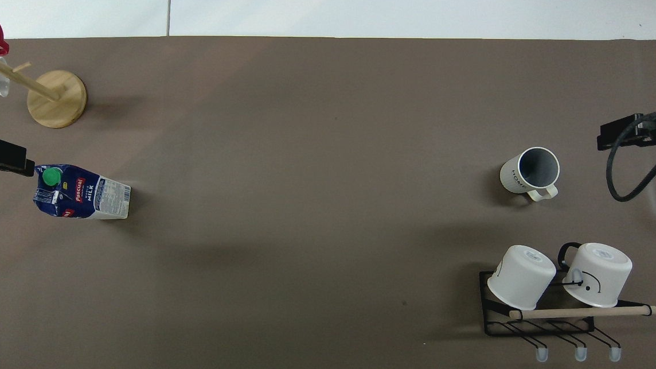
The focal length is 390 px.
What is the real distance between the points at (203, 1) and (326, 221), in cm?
58.9
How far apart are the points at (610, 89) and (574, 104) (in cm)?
8.9
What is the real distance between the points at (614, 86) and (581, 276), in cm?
47.7
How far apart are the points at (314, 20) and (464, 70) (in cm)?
36.3
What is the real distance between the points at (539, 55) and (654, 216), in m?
0.430
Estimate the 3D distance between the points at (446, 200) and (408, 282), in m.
0.196
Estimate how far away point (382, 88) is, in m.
0.885
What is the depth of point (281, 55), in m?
0.891
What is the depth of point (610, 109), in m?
0.877
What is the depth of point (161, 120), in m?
0.877
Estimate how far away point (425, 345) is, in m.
0.823
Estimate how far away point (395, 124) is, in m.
0.876
